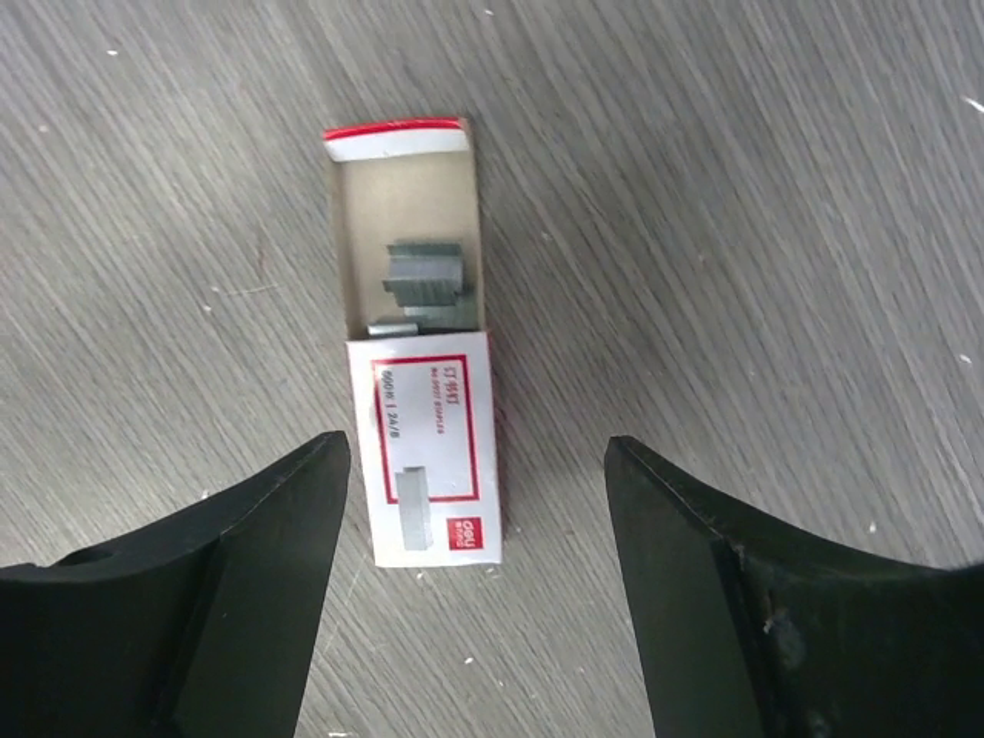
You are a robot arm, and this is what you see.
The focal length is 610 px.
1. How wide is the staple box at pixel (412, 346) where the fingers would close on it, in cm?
3.9 cm
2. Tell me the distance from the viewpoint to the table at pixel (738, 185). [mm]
158 mm
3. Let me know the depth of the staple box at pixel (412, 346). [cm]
16.3 cm
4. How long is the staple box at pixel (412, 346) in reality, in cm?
12.4 cm
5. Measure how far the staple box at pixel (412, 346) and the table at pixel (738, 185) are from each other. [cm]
9.6 cm
